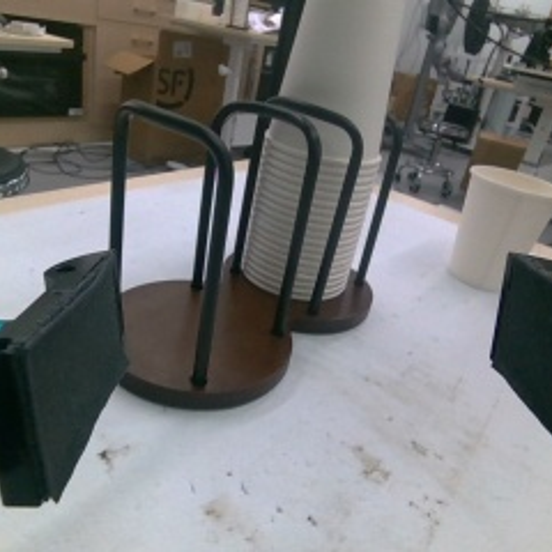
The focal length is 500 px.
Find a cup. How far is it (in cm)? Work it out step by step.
Position in the image: (514, 201)
Opposite edges: (460, 220), (533, 239)
Span in the image = √((533 − 460)² + (239 − 220)²) = 75 px
Real span ≈ 5.9 cm
Distance = focal length × real span ÷ span in the image = 500 × 5.9 ÷ 75 = 39.3 cm
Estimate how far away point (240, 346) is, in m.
0.273
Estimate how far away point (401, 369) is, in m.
0.299
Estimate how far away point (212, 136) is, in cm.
18.8
